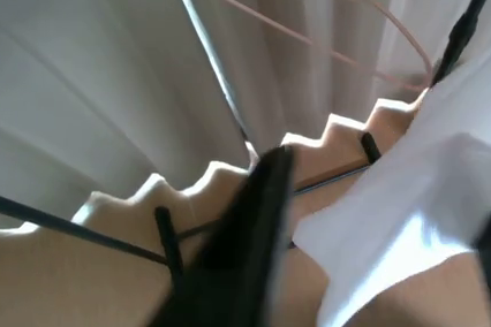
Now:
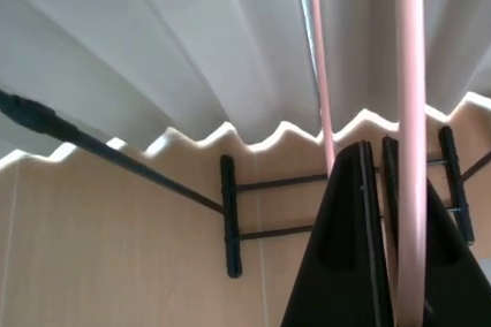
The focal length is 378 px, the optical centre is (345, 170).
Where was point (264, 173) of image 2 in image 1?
[203, 215]
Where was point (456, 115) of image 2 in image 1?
[373, 122]
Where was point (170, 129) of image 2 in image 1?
[94, 194]
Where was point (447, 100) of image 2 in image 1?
[360, 109]
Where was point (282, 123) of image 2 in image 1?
[212, 163]
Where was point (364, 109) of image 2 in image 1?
[288, 133]
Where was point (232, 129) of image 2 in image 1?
[161, 179]
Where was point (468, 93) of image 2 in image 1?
[378, 100]
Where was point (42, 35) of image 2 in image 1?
out of view
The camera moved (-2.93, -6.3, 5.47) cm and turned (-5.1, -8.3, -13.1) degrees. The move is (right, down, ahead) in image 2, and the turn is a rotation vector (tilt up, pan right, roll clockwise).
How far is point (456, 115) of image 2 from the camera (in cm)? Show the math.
Same point in image 1: (373, 122)
Lens distortion: small
Corrected for the turn = (373, 122) rotated by (5.1, 8.3, 13.1) degrees = (444, 100)
Shift in y = 100 - 115 = -15 px
Pixels from centre = 100 - 170 = -70 px
Depth = (focal length * move down - pixels from centre * move ahead) / shift = (378 * (-6.3) - (-70) * 5.47) / (-15) = (-2381.4 - (-382.9)) / (-15) = -1998.5 / (-15) = 133.2 cm
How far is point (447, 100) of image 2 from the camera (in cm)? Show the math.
Same point in image 1: (360, 109)
Lens distortion: small
Corrected for the turn = (360, 109) rotated by (5.1, 8.3, 13.1) degrees = (434, 84)
Shift in y = 84 - 100 = -16 px
Pixels from centre = 84 - 170 = -86 px
Depth = (focal length * move down - pixels from centre * move ahead) / shift = (378 * (-6.3) - (-86) * 5.47) / (-16) = (-2381.4 - (-470.42)) / (-16) = -1910.98 / (-16) = 119.4 cm
